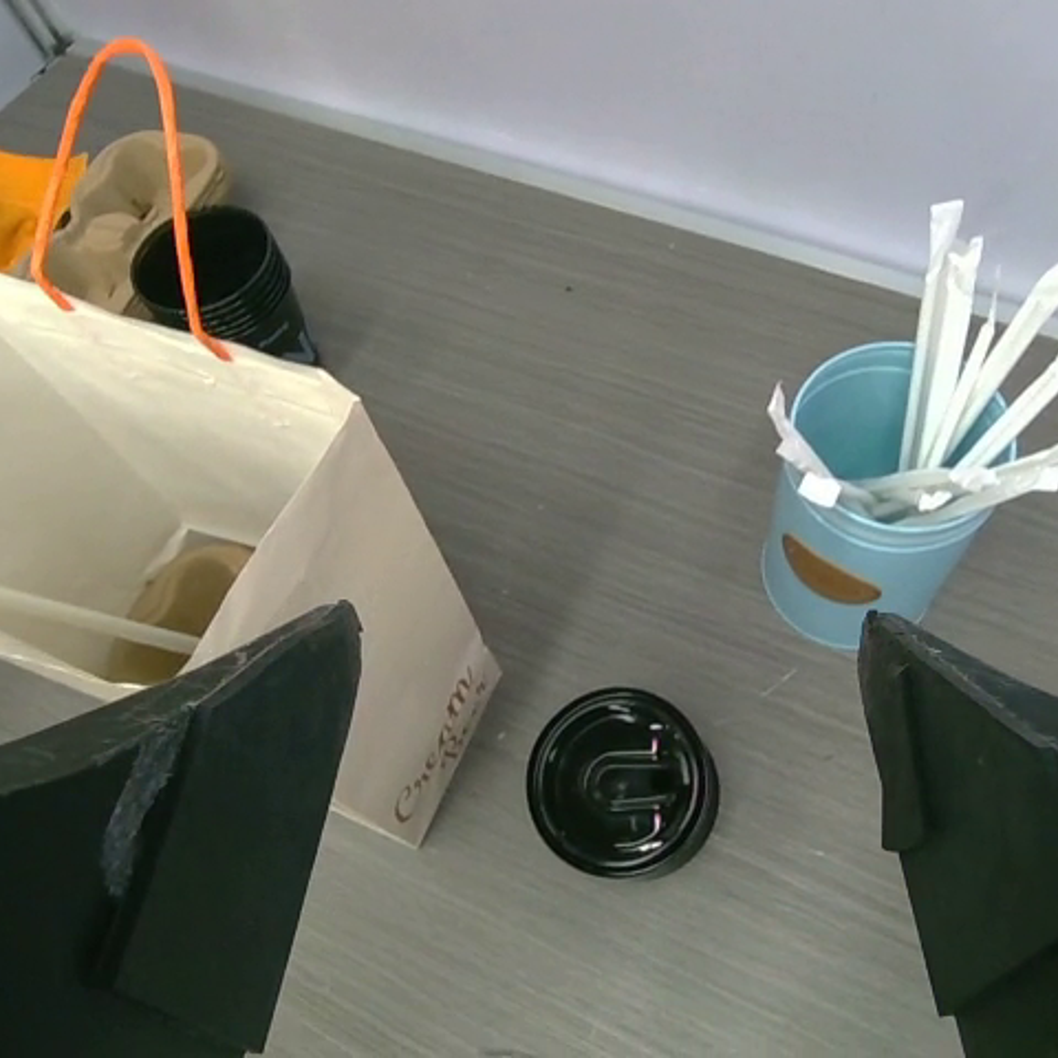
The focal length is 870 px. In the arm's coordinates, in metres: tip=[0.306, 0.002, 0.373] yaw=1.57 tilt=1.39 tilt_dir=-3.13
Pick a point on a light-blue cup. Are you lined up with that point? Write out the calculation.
Light-blue cup: pixel (840, 563)
Going straight down, the gripper lands at: (642, 869)
Offset right in the image ≈ 0.099 m
Offset up in the image ≈ 0.135 m
Image right, in the arm's axes = (cos(yaw), sin(yaw)) = (cos(1.57), sin(1.57)) = (0.001, 1.000)
Image up, in the arm's axes = (-sin(yaw), cos(yaw)) = (-1.000, 0.001)
Move = offset right × image right + offset up × image up = 0.099 × (0.001, 1.000) + 0.135 × (-1.000, 0.001) = (-0.135, 0.099) m
New position = tip + move = (0.306, 0.002) + (-0.135, 0.099) = (0.171, 0.101) m
Length of the move = √((-0.135)² + 0.099²) = 0.167 m
Lined up (within 0.02 m)? 0.167 ≥ 0.02, so no
